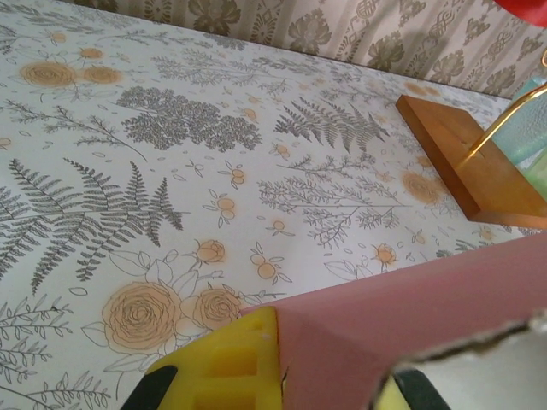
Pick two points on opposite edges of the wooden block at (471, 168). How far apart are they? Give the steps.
True span ≈ 21.7 cm
Endpoints: (407, 96), (521, 225)
Span in the image = √((521 − 407)² + (225 − 96)²) = 172 px
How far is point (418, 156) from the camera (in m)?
0.394
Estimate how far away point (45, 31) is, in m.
0.327
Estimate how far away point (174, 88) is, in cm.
33.1
